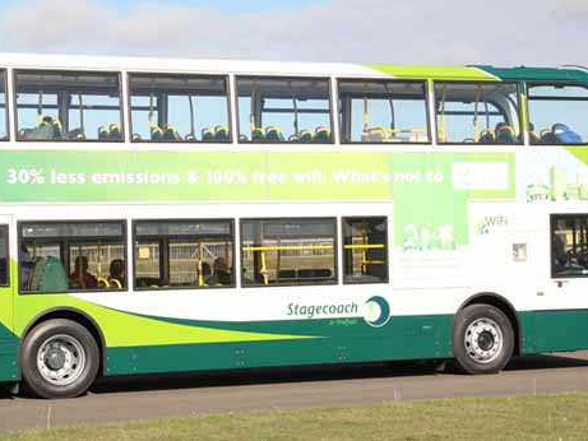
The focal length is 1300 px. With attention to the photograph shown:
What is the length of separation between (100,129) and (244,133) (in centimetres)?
190

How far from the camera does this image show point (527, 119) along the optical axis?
60.3ft

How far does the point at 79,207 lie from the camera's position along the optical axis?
51.7 ft

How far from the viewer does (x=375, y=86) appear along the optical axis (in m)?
17.6

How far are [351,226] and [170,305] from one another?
2.78 metres

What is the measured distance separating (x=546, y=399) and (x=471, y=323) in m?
4.74

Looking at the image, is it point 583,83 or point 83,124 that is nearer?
point 83,124

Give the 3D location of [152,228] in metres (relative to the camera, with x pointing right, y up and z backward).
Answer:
(-1.76, -0.10, -16.16)

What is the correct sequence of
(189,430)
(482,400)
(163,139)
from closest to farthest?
1. (189,430)
2. (482,400)
3. (163,139)

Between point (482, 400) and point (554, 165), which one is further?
point (554, 165)

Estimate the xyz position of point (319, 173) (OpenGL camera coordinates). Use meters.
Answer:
(0.33, 0.61, -17.14)

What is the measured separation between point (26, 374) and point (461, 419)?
5803 mm

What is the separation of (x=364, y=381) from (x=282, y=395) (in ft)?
7.41

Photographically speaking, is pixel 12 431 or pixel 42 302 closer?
pixel 12 431

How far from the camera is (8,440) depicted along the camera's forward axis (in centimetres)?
1099

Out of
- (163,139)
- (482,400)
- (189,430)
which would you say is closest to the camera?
(189,430)

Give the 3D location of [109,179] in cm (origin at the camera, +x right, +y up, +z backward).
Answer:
(-227, 51, -1592)

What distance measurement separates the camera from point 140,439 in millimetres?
10965

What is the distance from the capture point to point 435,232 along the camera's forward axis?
18.0 m

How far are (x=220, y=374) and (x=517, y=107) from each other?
575 centimetres

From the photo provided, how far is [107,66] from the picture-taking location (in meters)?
16.0

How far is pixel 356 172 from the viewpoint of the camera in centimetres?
1741

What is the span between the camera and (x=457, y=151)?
18028 mm
